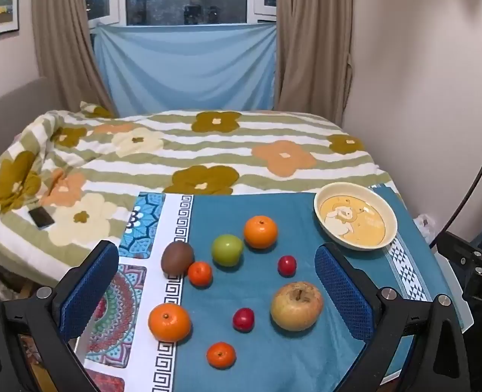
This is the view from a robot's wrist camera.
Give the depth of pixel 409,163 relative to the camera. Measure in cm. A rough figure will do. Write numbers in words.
Ninety-four centimetres.
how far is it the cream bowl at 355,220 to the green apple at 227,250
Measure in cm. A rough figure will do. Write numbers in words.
Twenty-nine centimetres.
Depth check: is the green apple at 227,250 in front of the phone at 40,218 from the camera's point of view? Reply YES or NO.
YES.
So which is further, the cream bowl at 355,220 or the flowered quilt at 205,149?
The flowered quilt.
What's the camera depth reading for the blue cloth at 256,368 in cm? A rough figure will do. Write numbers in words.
Twenty-five centimetres.
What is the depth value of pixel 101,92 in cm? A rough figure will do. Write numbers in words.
One hundred thirty-three centimetres.
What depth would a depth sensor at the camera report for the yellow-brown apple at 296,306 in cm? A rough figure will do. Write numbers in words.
Twenty-seven centimetres.
